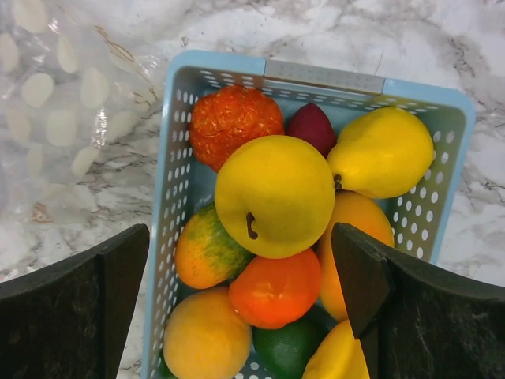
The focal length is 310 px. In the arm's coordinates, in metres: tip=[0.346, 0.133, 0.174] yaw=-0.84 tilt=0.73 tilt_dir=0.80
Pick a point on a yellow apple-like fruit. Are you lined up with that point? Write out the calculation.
Yellow apple-like fruit: pixel (274, 194)
Spot straight below the gripper: (245, 210)
Gap right in the image: about 0.018 m
Gap up in the image: about 0.012 m
Image right, in the arm's axes = (cos(yaw), sin(yaw)) = (cos(-0.84), sin(-0.84)) = (0.667, -0.745)
Image up, in the arm's axes = (-sin(yaw), cos(yaw)) = (0.745, 0.667)
Move = gap right * image right + gap up * image up = 0.018 * (0.667, -0.745) + 0.012 * (0.745, 0.667) = (0.021, -0.005) m
Goal = tip + move = (0.346, 0.133) + (0.021, -0.005) = (0.367, 0.128) m
Distance to move = sqrt(0.021^2 + (-0.005)^2) = 0.022 m
Lined up (within 0.02 m)? 0.022 >= 0.02, so no
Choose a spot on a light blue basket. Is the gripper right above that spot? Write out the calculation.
Light blue basket: pixel (168, 185)
Spot straight below the gripper: (245, 210)
Gap right in the image: about -0.060 m
Gap up in the image: about 0.009 m
Image right, in the arm's axes = (cos(yaw), sin(yaw)) = (cos(-0.84), sin(-0.84)) = (0.667, -0.745)
Image up, in the arm's axes = (-sin(yaw), cos(yaw)) = (0.745, 0.667)
Move = gap right * image right + gap up * image up = -0.060 * (0.667, -0.745) + 0.009 * (0.745, 0.667) = (-0.033, 0.051) m
Goal = tip + move = (0.346, 0.133) + (-0.033, 0.051) = (0.313, 0.184) m
Distance to move = sqrt((-0.033)^2 + 0.051^2) = 0.061 m
Lined up (within 0.02 m)? 0.061 >= 0.02, so no
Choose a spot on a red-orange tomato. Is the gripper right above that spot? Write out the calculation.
Red-orange tomato: pixel (276, 288)
Spot straight below the gripper: (245, 210)
Gap right in the image: about 0.021 m
Gap up in the image: about -0.065 m
Image right, in the arm's axes = (cos(yaw), sin(yaw)) = (cos(-0.84), sin(-0.84)) = (0.667, -0.745)
Image up, in the arm's axes = (-sin(yaw), cos(yaw)) = (0.745, 0.667)
Move = gap right * image right + gap up * image up = 0.021 * (0.667, -0.745) + (-0.065) * (0.745, 0.667) = (-0.034, -0.059) m
Goal = tip + move = (0.346, 0.133) + (-0.034, -0.059) = (0.312, 0.074) m
Distance to move = sqrt((-0.034)^2 + (-0.059)^2) = 0.068 m
Lined up (within 0.02 m)? 0.068 >= 0.02, so no
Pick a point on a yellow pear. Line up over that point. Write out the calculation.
Yellow pear: pixel (383, 151)
Spot straight below the gripper: (245, 210)
Gap right in the image: about 0.093 m
Gap up in the image: about 0.035 m
Image right, in the arm's axes = (cos(yaw), sin(yaw)) = (cos(-0.84), sin(-0.84)) = (0.667, -0.745)
Image up, in the arm's axes = (-sin(yaw), cos(yaw)) = (0.745, 0.667)
Move = gap right * image right + gap up * image up = 0.093 * (0.667, -0.745) + 0.035 * (0.745, 0.667) = (0.088, -0.046) m
Goal = tip + move = (0.346, 0.133) + (0.088, -0.046) = (0.434, 0.087) m
Distance to move = sqrt(0.088^2 + (-0.046)^2) = 0.099 m
Lined up before moving (within 0.02 m)? 0.099 >= 0.02, so no
